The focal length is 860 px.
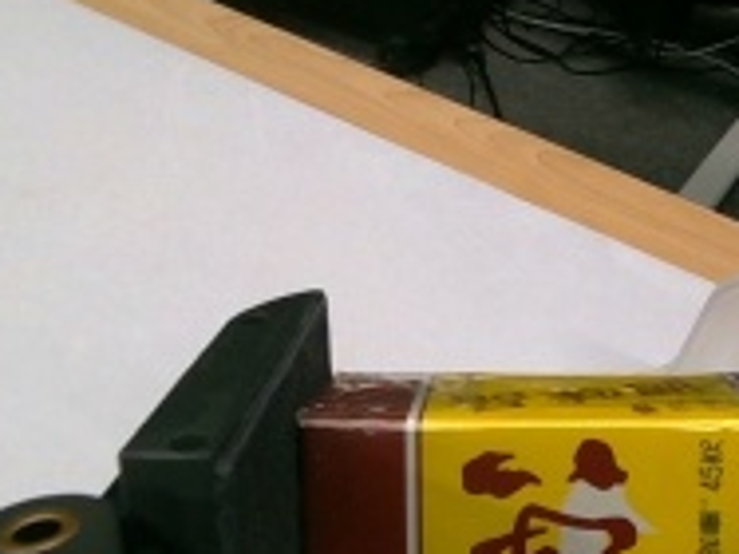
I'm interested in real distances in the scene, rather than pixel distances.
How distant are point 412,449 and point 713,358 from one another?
166mm

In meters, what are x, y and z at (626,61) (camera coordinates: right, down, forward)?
(0.552, -0.462, 1.784)

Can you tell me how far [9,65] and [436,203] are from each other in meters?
0.213

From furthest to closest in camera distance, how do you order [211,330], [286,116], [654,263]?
[286,116]
[654,263]
[211,330]

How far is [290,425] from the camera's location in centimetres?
7.8

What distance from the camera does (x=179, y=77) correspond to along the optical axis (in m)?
0.427

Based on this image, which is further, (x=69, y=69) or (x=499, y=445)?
(x=69, y=69)

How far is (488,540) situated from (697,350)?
16.3 centimetres

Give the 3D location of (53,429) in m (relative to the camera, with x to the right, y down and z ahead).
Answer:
(-0.096, 0.047, 0.283)

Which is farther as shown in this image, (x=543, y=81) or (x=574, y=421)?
(x=543, y=81)

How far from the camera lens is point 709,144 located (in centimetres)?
157.7

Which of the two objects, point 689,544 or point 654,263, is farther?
point 654,263

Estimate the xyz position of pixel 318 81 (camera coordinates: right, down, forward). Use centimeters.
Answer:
(-2.5, -10.3, 46.4)

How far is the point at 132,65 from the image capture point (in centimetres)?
43.3

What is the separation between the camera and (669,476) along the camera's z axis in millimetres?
72

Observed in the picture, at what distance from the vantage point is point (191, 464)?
6.5 centimetres

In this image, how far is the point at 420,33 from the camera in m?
1.582

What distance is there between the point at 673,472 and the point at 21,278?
29.8cm

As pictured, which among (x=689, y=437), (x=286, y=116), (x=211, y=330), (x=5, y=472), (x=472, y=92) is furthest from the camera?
(x=472, y=92)

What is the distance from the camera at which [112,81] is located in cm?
42.3

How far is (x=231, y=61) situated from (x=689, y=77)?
1.516 meters

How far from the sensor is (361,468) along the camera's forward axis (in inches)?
3.01
